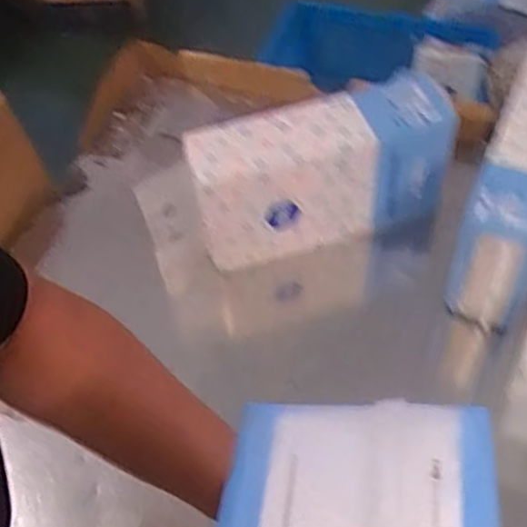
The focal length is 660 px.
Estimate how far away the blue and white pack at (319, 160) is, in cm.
83.8
